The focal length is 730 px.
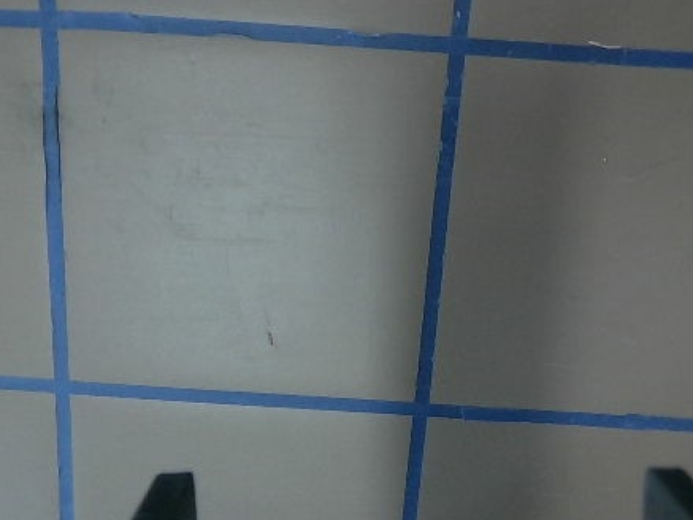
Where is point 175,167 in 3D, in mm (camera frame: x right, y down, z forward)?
(-105, -57, 450)

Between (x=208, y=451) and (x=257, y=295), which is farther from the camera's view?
(x=208, y=451)

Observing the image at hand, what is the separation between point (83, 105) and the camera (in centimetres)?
43.9

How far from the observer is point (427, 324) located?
47.8 cm

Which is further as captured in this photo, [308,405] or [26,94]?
[308,405]

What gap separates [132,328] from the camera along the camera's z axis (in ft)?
1.586

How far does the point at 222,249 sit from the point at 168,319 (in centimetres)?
6.0

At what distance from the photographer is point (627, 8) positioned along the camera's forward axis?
0.414 meters

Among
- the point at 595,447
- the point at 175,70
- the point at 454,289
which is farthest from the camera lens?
the point at 595,447

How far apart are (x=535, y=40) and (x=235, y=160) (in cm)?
19.2

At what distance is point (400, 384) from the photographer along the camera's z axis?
1.613ft

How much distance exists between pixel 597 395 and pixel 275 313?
0.220 meters

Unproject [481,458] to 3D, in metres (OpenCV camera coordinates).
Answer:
(0.092, 0.136, 0.507)

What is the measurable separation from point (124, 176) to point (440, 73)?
0.202m

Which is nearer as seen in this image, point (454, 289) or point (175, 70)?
point (175, 70)

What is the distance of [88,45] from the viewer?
1.403ft

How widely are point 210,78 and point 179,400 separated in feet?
0.704

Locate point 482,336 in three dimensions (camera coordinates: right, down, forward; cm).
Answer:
(8.9, 5.0, 47.9)

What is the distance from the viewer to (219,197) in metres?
0.455

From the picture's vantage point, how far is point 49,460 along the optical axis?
0.515m

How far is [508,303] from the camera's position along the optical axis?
1.548 ft

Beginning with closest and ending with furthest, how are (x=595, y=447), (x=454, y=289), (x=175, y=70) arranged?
(x=175, y=70), (x=454, y=289), (x=595, y=447)

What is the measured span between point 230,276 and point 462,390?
0.170 meters
